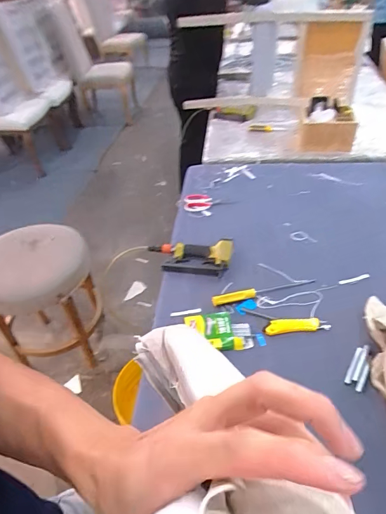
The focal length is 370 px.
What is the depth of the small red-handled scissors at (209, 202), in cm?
133.4
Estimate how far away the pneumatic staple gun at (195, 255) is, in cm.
108.8
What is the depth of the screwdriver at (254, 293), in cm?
97.8
